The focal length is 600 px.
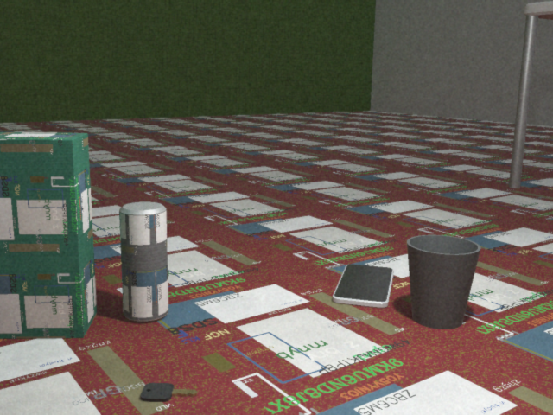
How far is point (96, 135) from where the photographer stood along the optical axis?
2.67 metres

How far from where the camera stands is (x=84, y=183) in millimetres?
656

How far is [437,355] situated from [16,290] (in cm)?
44.9

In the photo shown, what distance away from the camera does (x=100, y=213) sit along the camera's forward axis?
4.017 feet

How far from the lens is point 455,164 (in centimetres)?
196.9

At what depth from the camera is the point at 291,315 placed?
0.73 meters

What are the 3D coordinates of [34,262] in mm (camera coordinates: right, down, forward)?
(-255, 58, 630)

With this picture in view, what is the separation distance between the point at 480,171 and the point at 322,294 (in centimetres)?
120.2

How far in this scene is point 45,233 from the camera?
62.5cm

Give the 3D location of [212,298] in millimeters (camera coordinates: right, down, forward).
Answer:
(-82, 118, 774)

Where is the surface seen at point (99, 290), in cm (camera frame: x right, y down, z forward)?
(-23.4, 11.1, 79.4)

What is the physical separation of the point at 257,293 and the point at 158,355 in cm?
20.6

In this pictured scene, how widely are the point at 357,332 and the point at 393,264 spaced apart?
26.8 centimetres

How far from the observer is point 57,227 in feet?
2.05

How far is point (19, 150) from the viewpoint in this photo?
0.60 metres

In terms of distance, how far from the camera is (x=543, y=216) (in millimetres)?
1262
